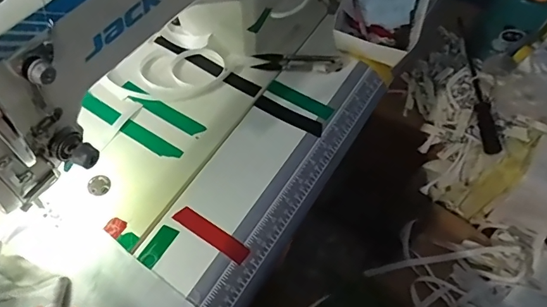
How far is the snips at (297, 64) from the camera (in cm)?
51.3
